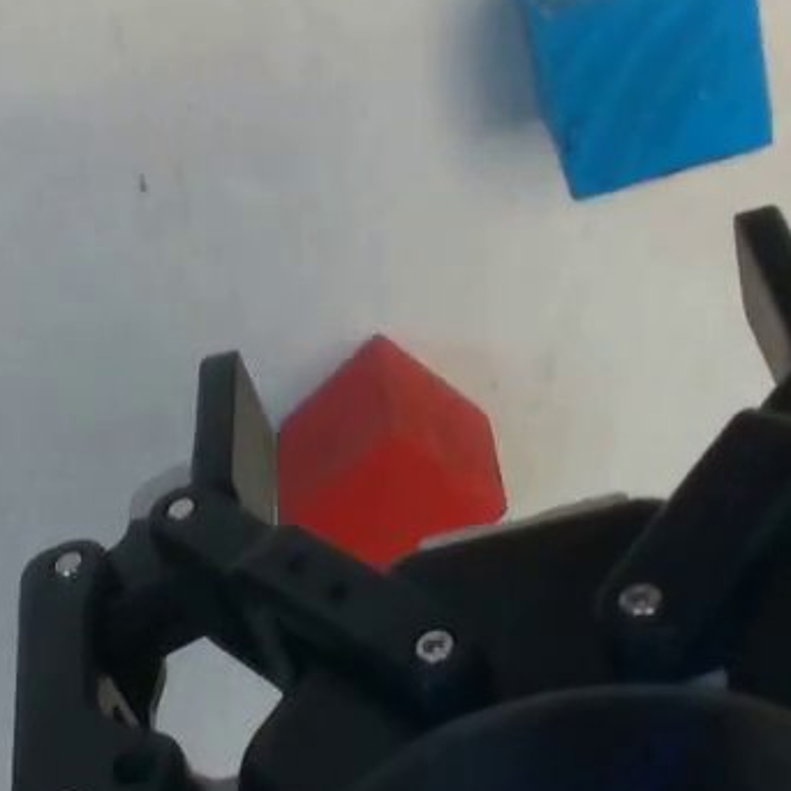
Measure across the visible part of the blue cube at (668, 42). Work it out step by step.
Physical span ≈ 5.1 cm
Opposite edges: (532, 72), (760, 22)
Span in the image = sqrt((760 - 532)^2 + (72 - 22)^2) = 233 px
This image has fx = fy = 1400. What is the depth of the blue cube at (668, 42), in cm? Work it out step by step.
Depth = focal length * physical span / span in the image = 1400 * 5.1 / 233 = 30.6 cm
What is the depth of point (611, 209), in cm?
40.5
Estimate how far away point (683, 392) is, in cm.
44.8
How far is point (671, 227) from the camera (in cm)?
41.0
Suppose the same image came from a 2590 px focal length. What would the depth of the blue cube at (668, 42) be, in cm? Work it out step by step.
Depth = focal length * physical span / span in the image = 2590 * 5.1 / 233 = 56.7 cm
